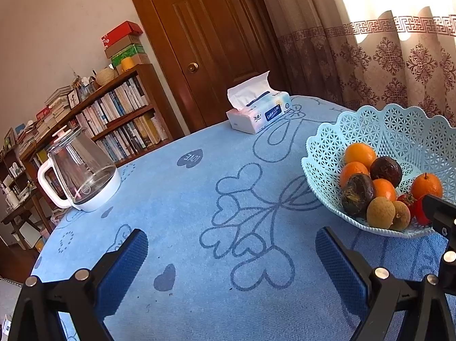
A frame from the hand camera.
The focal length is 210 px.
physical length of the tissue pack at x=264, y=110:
0.15 m
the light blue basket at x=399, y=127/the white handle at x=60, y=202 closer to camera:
The light blue basket
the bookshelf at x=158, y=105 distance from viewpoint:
1.19 m
